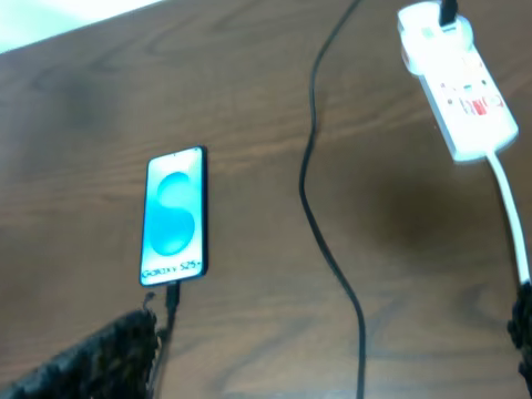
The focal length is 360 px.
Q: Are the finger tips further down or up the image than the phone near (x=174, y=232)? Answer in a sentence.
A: The finger tips are further down in the image.
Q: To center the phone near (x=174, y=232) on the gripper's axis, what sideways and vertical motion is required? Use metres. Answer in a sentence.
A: Aligning the claw with the phone near (x=174, y=232) in the gripper's frame takes 0.156 metres left and 0.123 metres down.
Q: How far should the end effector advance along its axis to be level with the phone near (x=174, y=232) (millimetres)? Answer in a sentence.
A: To be level with the phone near (x=174, y=232), the gripper must still advance 264 millimetres.
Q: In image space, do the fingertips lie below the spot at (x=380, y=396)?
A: No.
